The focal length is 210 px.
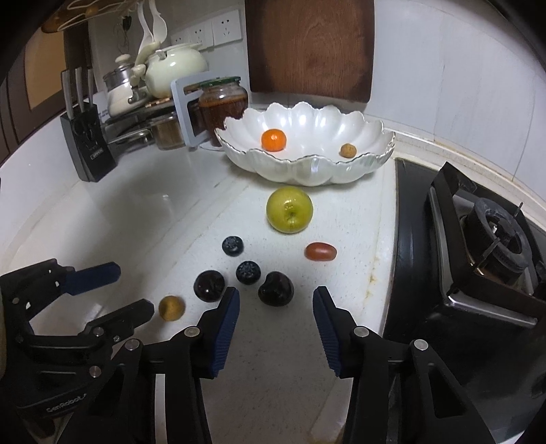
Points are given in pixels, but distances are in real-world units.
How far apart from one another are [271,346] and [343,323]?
0.280 feet

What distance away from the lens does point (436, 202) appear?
0.227m

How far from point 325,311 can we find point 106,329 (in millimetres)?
124

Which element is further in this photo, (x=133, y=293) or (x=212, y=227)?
(x=212, y=227)

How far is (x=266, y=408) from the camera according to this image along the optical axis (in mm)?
112

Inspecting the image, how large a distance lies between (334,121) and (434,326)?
399 millimetres

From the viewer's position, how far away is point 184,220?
25.5 cm

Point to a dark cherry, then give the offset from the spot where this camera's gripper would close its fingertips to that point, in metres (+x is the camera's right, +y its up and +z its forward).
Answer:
[275,289], offset (-0.001, -0.006, 0.031)

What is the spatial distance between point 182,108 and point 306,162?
0.304 m

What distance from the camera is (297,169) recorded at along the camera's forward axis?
22.4 centimetres

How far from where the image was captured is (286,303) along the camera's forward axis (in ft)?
0.533

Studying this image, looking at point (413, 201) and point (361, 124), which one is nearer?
point (413, 201)

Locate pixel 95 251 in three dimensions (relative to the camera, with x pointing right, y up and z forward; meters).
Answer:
(-0.268, -0.024, 0.226)

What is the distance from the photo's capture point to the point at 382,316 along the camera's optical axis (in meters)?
0.154

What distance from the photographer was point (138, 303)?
112mm

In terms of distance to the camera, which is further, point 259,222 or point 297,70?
point 297,70

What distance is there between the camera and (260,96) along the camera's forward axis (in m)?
0.436

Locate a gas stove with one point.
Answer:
(491, 246)

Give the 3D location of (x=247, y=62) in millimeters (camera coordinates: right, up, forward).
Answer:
(-67, 412, 375)
